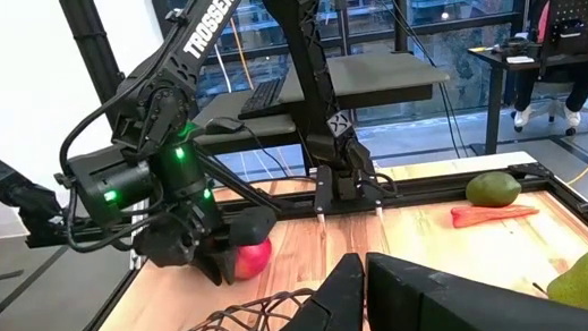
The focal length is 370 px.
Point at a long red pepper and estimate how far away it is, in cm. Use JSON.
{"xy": [469, 215], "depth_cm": 59.8}
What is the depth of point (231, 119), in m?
1.05
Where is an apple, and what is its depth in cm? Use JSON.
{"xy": [255, 254], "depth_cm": 52.0}
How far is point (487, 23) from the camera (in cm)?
326.0
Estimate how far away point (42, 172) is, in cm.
266.0
